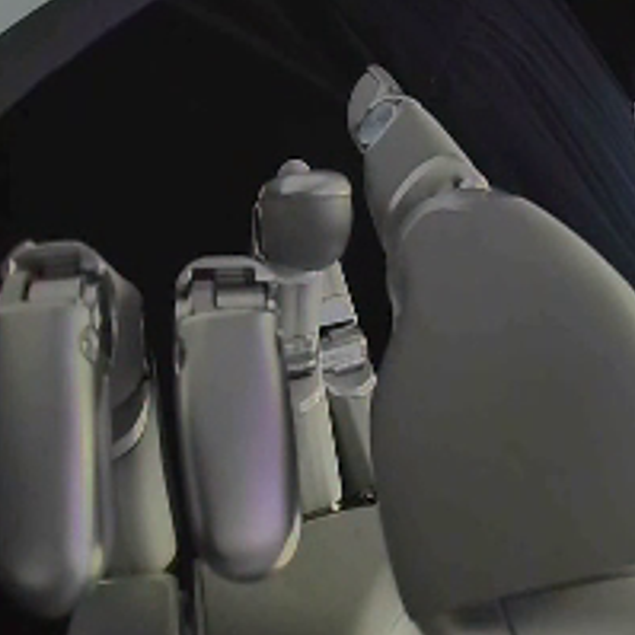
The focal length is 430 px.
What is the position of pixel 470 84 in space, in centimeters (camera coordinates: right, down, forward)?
(50.5, -63.2, 129.6)

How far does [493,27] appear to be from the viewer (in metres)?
1.503

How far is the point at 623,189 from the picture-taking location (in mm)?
1709

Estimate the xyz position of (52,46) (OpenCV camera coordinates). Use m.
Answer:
(-0.195, -0.143, 0.255)

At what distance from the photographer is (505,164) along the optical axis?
126.9cm

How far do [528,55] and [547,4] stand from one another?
2.385ft

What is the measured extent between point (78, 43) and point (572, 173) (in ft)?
5.728

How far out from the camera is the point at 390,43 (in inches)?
44.67

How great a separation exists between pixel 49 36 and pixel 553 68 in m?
2.109

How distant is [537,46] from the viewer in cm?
167.4

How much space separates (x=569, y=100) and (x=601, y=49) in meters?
0.998

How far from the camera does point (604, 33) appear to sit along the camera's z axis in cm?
209.7

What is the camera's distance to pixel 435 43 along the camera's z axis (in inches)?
49.32

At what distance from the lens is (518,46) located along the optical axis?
61.70 inches

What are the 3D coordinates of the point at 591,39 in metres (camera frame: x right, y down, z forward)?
(1.737, -1.437, 2.142)

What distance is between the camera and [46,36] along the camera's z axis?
0.242 meters
